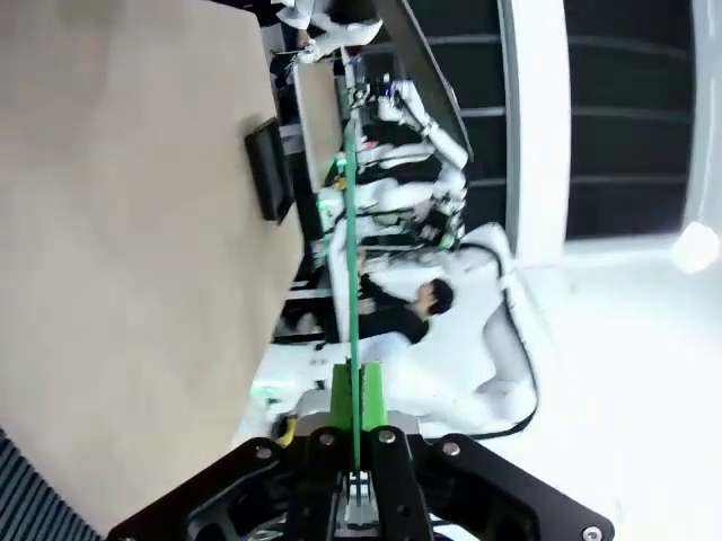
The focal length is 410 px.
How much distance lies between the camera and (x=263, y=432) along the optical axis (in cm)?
98.1

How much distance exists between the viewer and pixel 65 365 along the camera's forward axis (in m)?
0.245

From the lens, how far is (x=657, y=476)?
88.80 inches

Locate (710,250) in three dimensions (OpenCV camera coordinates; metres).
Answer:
(2.556, -0.189, 2.199)

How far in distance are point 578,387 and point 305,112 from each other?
10.263ft

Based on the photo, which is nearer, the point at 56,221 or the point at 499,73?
the point at 56,221

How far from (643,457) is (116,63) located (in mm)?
3623

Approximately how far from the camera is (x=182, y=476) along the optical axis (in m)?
0.381

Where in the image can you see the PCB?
[351,259]

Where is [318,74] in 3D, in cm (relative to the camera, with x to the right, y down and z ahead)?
(-23.0, -110.8, 205.2)

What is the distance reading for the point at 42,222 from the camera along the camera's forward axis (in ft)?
0.761

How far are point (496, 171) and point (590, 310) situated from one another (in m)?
1.997

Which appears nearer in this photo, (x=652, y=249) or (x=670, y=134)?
(x=670, y=134)

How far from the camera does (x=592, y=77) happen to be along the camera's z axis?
3.857 meters

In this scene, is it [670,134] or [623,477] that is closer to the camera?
[623,477]

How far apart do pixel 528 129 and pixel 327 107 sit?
9.314 ft

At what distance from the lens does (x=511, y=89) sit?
404.4 cm

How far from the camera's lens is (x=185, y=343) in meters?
0.435
